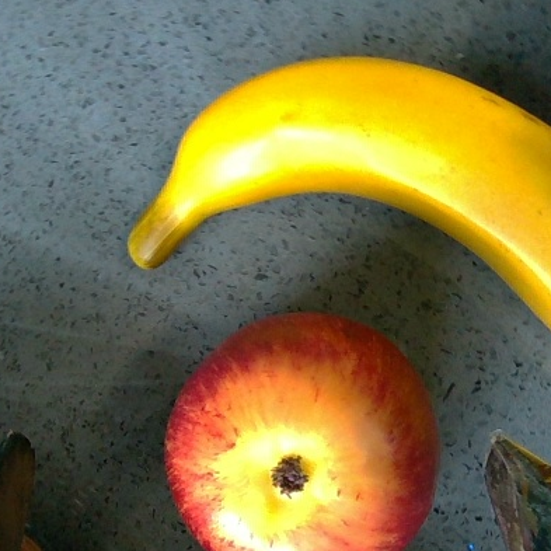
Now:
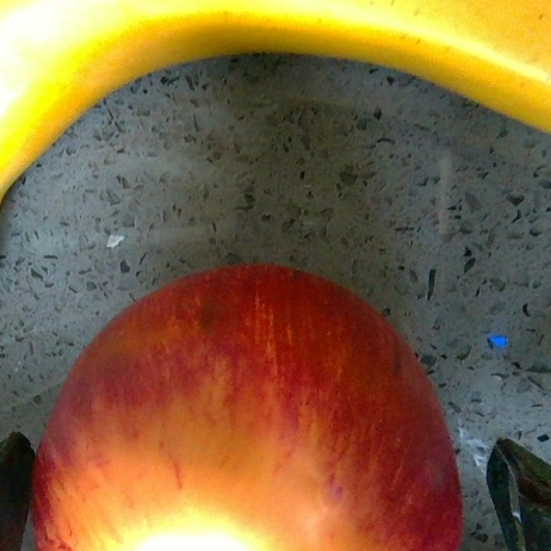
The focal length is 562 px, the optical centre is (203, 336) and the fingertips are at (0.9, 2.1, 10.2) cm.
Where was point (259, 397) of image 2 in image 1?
[369, 378]
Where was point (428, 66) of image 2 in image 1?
[505, 265]
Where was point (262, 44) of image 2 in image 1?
[413, 208]
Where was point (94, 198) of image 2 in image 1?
[261, 245]
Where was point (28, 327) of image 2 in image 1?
[172, 304]
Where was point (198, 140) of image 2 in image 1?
[345, 243]
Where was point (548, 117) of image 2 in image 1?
out of view
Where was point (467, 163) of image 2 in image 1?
[499, 330]
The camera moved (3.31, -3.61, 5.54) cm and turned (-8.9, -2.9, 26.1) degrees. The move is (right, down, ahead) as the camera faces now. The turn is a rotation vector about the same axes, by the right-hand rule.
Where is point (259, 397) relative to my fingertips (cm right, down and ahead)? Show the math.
Match in image 1: (369, 378)
Lens distortion: small
Without the rotation = (369, 378) rotated by (8.9, 2.9, -26.1) degrees = (383, 207)
Shift in y = 207 - 397 = -190 px
Pixels from centre = 207 - 336 = -129 px
Depth = (focal length * move down - pixels from centre * move ahead) / shift = (562 * (-3.61) - (-129) * 5.54) / (-190) = (-2028.82 - (-714.66)) / (-190) = -1314.16 / (-190) = 6.9 cm
Right of the camera = (x - centre x) * depth / focal length = (259 - 203) * 6.9 / 562 = 0.7 cm
Down from the camera = (y - centre y) * depth / focal length = (397 - 336) * 6.9 / 562 = 0.7 cm
Offset = (right, down, depth) - fingertips = (0.7, 0.7, 6.9) - (0.9, 2.1, 10.2) = (-0.2, -1.4, -3.3) cm
Between the fingers? no
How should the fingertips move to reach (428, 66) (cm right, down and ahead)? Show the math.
Match in image 1: (505, 265)
Lens distortion: small
Without the rotation = (505, 265) rotated by (8.9, 2.9, -26.1) degrees = (471, 29)
Shift in x = 471 - 428 = 43 px
Pixels from centre = 471 - 203 = 268 px
Depth = (focal length * move right - pixels from centre * move ahead) / shift = (562 * 3.31 - 268 * 5.54) / 43 = (1860.22 - 1484.72) / 43 = 375.5 / 43 = 8.7 cm
Right of the camera = (x - centre x) * depth / focal length = (428 - 203) * 8.7 / 562 = 3.5 cm
Down from the camera = (y - centre y) * depth / focal length = (66 - 336) * 8.7 / 562 = -4.2 cm
Offset = (right, down, depth) - fingertips = (3.5, -4.2, 8.7) - (0.9, 2.1, 10.2) = (2.6, -6.3, -1.5) cm
Between the fingers? no
